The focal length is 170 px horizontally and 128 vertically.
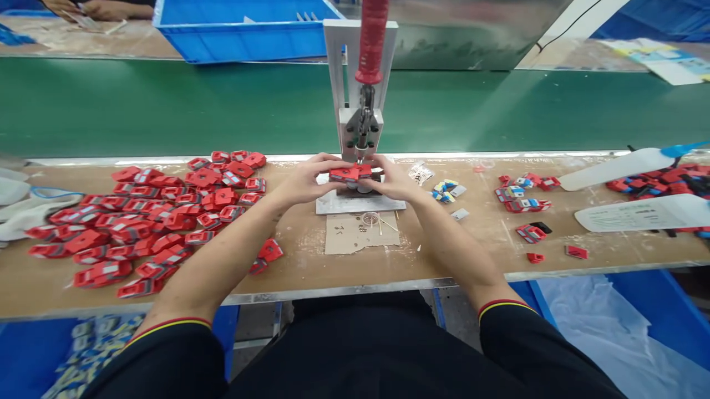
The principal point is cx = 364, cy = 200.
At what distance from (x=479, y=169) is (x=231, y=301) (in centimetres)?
67.4

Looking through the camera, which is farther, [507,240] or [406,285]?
[507,240]

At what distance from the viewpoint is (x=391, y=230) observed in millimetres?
380

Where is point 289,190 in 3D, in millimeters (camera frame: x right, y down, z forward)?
(-112, -19, 258)

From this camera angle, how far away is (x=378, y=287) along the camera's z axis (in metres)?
0.340

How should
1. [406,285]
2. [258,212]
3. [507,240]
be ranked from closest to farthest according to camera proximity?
[258,212], [406,285], [507,240]

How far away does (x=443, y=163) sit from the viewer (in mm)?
475

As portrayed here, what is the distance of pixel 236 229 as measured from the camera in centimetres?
24.2

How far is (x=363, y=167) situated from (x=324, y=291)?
1.066ft

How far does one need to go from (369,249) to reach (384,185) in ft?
0.590

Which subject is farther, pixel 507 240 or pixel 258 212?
pixel 507 240

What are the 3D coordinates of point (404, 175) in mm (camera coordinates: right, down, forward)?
(70, -60, 306)

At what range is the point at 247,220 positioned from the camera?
0.250m

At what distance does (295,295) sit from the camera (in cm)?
32.8

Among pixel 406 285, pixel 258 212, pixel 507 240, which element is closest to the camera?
pixel 258 212

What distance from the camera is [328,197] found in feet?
1.284

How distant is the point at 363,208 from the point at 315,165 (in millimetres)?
174

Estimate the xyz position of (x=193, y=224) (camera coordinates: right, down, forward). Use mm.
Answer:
(-354, 67, 358)

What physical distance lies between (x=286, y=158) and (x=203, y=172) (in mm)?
176

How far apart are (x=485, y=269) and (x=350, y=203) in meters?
0.282

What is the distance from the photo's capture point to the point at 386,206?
395mm

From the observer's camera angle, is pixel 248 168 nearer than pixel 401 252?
No

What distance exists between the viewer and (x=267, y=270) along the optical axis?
0.341 m
